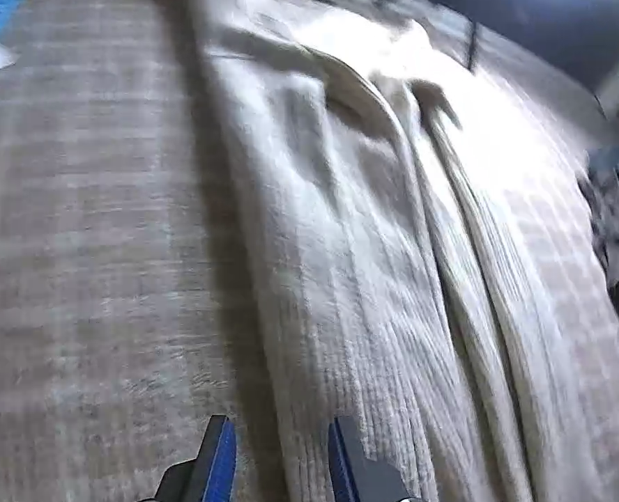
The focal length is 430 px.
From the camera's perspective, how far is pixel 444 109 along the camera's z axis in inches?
15.34

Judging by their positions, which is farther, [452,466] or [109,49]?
[109,49]

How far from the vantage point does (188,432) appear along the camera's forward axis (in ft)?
0.635

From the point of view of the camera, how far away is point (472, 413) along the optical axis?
0.784 feet

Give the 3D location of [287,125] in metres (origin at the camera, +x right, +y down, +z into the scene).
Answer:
(-0.015, -0.093, 0.307)

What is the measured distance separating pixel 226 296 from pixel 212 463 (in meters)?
0.160

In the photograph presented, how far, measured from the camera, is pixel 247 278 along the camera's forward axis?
0.848ft

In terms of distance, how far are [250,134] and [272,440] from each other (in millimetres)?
202

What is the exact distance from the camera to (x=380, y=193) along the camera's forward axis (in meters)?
0.293

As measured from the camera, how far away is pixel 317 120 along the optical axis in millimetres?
313

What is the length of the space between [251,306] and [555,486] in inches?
9.46

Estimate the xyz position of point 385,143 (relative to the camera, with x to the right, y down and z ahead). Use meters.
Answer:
(0.058, -0.084, 0.319)

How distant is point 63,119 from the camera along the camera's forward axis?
28.1 cm

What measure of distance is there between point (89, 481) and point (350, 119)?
0.303m

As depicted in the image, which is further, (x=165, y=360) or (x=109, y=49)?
(x=109, y=49)

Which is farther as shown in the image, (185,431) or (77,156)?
(77,156)

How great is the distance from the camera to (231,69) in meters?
0.335

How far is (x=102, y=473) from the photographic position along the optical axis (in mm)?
166

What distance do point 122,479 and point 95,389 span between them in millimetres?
48

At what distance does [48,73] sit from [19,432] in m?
0.298

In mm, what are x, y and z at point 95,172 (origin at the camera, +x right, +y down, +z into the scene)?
(-144, -58, 264)
